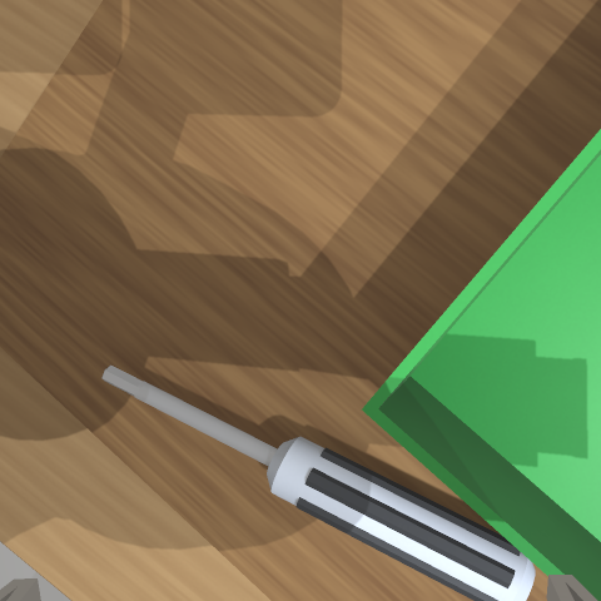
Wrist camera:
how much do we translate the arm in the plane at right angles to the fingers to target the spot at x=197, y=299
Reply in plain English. I'd say 32 millimeters to the left and 21 millimeters up.
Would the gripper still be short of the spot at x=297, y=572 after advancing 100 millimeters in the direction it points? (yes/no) no
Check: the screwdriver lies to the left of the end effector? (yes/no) no
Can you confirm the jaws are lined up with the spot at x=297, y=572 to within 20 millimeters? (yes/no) no
